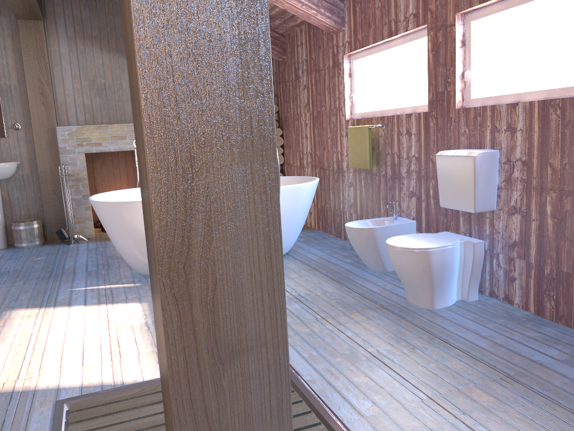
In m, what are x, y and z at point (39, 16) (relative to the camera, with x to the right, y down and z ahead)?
(-2.65, -2.12, 5.31)

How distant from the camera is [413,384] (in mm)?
2093

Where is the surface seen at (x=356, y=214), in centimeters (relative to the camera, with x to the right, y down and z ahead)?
(65, -1, 465)

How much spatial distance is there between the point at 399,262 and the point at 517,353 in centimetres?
80

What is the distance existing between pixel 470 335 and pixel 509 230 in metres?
0.72

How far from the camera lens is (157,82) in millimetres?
905

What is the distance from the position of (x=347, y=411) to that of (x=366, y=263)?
193 centimetres

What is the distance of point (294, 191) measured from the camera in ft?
13.4

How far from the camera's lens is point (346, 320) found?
9.33 feet

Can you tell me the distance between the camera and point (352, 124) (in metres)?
4.53

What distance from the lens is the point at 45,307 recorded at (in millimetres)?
3399

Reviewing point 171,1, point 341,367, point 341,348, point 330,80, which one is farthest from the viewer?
point 330,80

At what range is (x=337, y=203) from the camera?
16.4 ft

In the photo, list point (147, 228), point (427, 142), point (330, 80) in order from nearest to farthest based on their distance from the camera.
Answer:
1. point (147, 228)
2. point (427, 142)
3. point (330, 80)

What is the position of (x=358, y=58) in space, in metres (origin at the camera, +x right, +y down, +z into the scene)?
(0.64, -1.39, 4.42)

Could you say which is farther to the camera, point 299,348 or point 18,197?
point 18,197

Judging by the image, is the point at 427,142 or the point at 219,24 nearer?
the point at 219,24

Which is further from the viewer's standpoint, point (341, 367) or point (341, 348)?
point (341, 348)

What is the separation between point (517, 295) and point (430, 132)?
1248 mm

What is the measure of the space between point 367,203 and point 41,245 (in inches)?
144

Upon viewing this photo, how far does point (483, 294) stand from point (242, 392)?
2485 mm

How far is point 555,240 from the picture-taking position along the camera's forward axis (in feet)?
8.49

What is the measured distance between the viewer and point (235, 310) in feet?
3.34
